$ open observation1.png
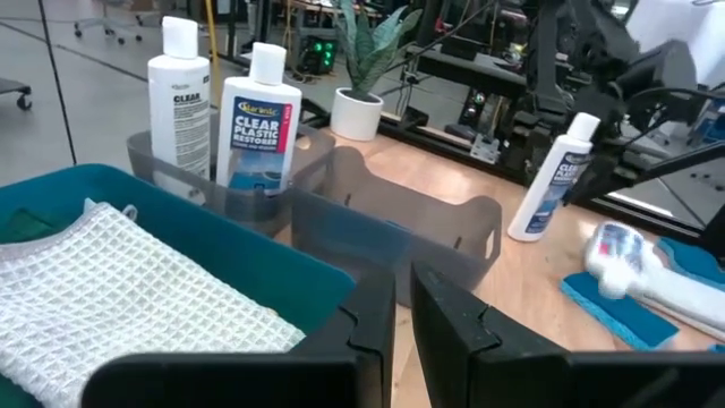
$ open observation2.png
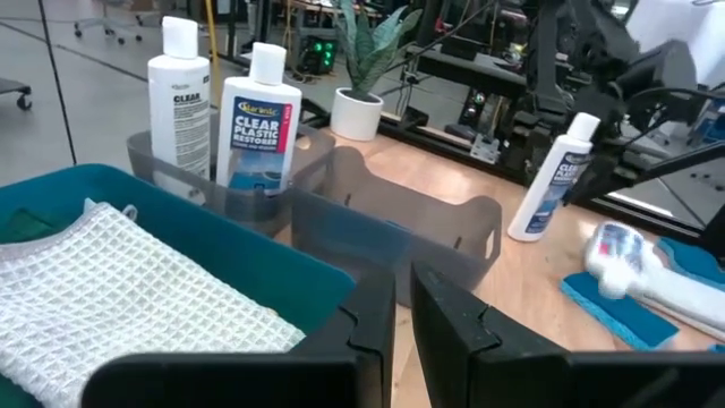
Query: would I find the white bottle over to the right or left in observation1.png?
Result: right
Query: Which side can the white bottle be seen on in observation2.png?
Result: right
